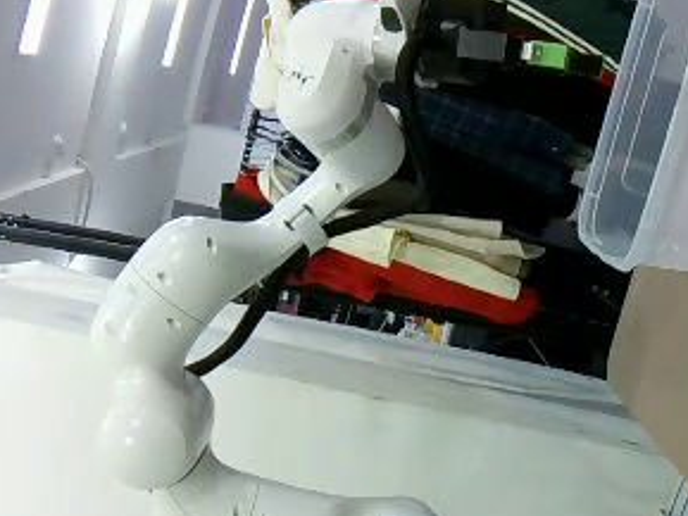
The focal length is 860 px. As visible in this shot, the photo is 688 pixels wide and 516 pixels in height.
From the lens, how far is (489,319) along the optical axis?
7.196 ft

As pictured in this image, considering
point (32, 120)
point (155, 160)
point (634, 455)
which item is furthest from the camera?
point (155, 160)

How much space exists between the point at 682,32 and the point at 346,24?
349 millimetres

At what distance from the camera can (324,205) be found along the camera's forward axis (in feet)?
3.028

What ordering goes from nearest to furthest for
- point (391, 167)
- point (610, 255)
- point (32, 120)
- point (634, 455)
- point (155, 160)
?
point (610, 255) → point (391, 167) → point (634, 455) → point (32, 120) → point (155, 160)

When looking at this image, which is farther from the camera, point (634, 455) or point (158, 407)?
point (634, 455)

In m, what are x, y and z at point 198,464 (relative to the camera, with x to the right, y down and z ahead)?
(-0.159, 0.216, 0.893)

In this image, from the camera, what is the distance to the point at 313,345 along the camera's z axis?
7.186 feet

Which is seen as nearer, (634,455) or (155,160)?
(634,455)

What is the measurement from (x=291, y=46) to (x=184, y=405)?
1.263ft

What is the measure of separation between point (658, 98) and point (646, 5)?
0.103 m

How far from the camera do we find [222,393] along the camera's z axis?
1965mm

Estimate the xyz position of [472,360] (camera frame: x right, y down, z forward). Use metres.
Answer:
(0.350, 0.279, 2.322)

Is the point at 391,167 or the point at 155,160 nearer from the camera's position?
the point at 391,167

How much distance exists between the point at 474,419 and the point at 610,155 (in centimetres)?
116.6

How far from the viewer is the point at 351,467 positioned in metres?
1.979

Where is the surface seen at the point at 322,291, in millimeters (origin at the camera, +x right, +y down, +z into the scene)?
(-54, 81, 2139)

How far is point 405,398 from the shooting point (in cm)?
197.0

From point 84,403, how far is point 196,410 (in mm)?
1219

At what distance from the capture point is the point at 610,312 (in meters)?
2.238

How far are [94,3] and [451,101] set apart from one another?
2.469m

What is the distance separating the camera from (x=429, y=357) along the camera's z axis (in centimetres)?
225.9

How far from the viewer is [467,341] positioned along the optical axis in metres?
2.584
